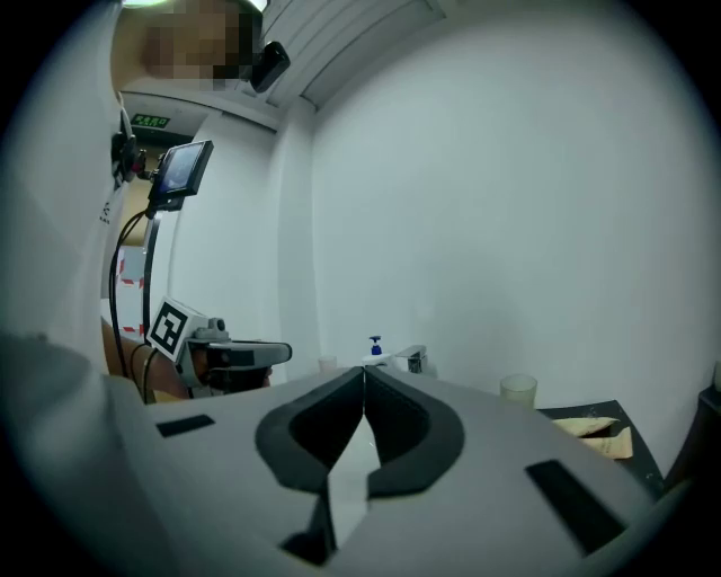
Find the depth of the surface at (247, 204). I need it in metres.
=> 0.949 metres
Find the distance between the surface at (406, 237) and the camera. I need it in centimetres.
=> 53.9 centimetres
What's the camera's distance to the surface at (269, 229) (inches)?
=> 33.7 inches
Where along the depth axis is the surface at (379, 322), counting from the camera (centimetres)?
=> 60.2 centimetres
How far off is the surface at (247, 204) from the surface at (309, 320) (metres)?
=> 0.878 metres
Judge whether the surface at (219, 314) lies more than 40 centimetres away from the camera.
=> yes
